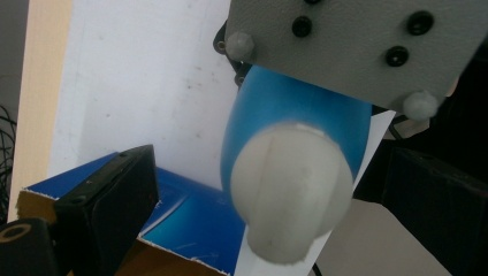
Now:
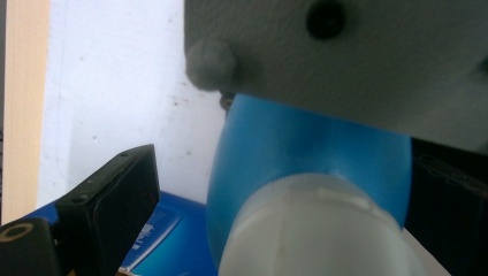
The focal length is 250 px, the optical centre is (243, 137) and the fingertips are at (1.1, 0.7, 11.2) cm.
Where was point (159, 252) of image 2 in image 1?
[168, 223]
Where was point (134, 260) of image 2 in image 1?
[145, 228]
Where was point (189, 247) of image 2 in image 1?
[195, 222]
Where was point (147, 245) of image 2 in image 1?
[157, 216]
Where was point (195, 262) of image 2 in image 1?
[200, 235]
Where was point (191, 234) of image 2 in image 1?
[198, 211]
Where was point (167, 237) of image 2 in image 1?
[175, 211]
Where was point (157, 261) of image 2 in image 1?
[165, 231]
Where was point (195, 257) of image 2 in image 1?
[201, 231]
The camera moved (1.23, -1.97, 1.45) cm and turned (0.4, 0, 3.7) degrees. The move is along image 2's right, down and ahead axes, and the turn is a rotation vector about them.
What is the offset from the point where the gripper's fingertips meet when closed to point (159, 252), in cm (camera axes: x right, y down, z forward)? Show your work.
Match in image 1: (168, 223)
Lens distortion: small
Corrected for the turn = (168, 223) rotated by (-0.4, 0, -3.7) degrees = (174, 230)
Shift in y = 230 - 252 = -22 px
Pixels from centre = 230 - 137 = 93 px
Depth = (focal length * move down - pixels from centre * move ahead) / shift = (250 * (-1.97) - 93 * 1.45) / (-22) = (-492.5 - 134.85) / (-22) = -627.35 / (-22) = 28.5 cm
Right of the camera = (x - centre x) * depth / focal length = (159 - 243) * 28.5 / 250 = -9.6 cm
Down from the camera = (y - centre y) * depth / focal length = (252 - 137) * 28.5 / 250 = 13.1 cm
Offset = (right, down, depth) - fingertips = (-9.6, 13.1, 28.5) - (1.1, 0.7, 11.2) = (-10.7, 12.4, 17.3) cm
If I closed now, would that point be between the fingertips? no
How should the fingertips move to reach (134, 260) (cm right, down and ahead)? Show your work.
Match in image 1: (145, 228)
Lens distortion: small
Corrected for the turn = (145, 228) rotated by (-0.4, 0, -3.7) degrees = (151, 236)
Shift in y = 236 - 260 = -24 px
Pixels from centre = 236 - 137 = 99 px
Depth = (focal length * move down - pixels from centre * move ahead) / shift = (250 * (-1.97) - 99 * 1.45) / (-24) = (-492.5 - 143.55) / (-24) = -636.05 / (-24) = 26.5 cm
Right of the camera: about -11.7 cm
Down from the camera: about 13.2 cm
Offset = (right, down, depth) - fingertips = (-11.7, 13.2, 26.5) - (1.1, 0.7, 11.2) = (-12.8, 12.5, 15.3) cm
If I closed now, would that point be between the fingertips? no
